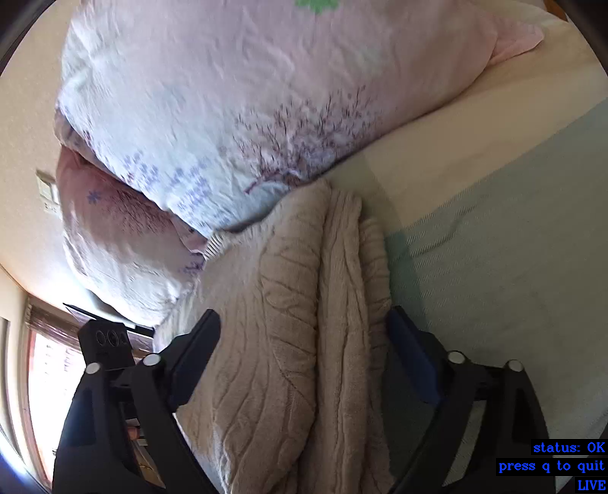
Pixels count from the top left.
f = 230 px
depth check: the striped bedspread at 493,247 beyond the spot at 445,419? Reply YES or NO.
YES.

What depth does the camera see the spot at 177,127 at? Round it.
Roughly 13 centimetres.

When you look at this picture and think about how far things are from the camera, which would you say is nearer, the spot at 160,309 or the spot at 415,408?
The spot at 415,408.

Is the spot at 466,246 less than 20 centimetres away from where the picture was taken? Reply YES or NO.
YES.

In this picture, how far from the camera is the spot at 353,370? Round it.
Roughly 9 centimetres.

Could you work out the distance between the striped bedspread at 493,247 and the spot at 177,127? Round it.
Roughly 21 centimetres.

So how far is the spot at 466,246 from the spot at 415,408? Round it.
Roughly 9 centimetres.

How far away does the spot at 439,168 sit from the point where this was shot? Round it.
Roughly 11 centimetres.

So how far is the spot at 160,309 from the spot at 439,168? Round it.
Roughly 55 centimetres.

